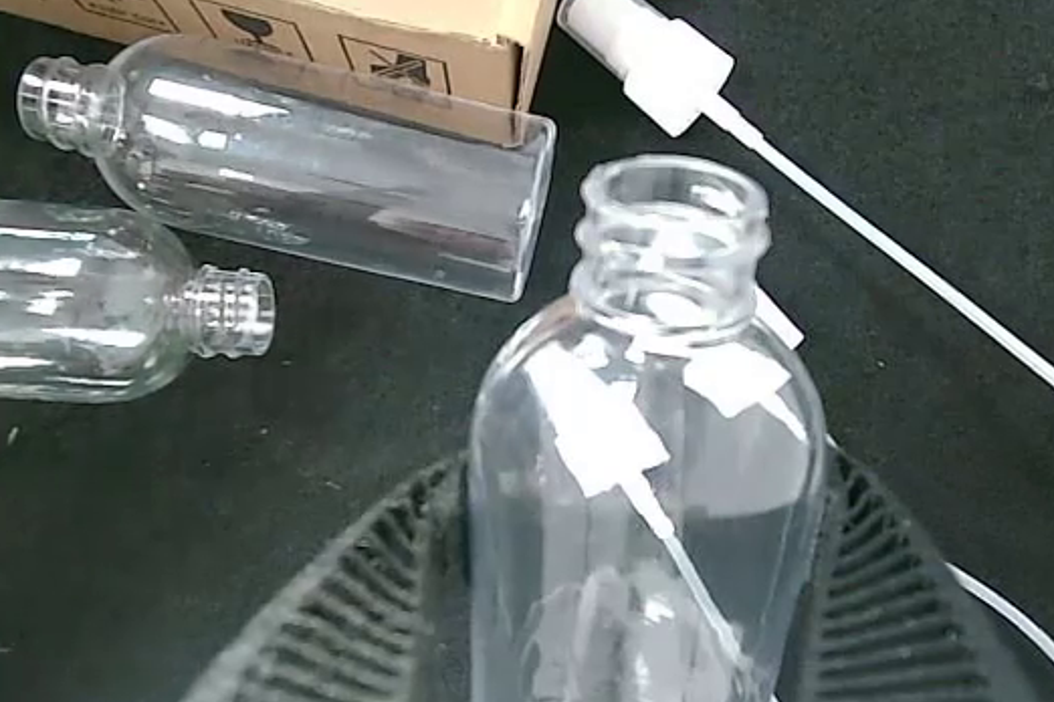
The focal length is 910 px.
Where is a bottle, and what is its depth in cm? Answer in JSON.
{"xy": [97, 307], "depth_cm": 18.0}
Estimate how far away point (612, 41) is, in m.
0.219
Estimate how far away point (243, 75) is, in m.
0.190
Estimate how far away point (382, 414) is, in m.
0.214
